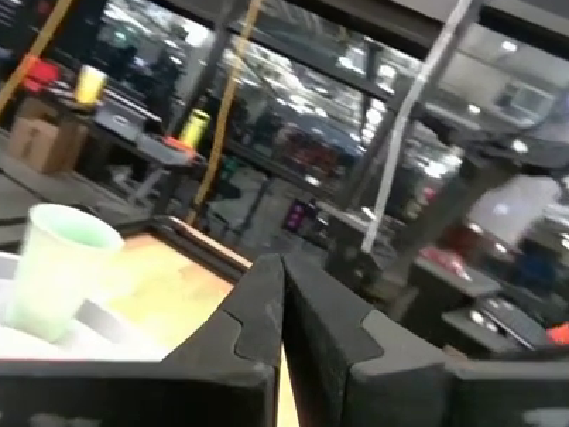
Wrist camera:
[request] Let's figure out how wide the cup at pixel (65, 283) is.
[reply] Measured across, the cup at pixel (65, 283) comes to 0.067 metres.
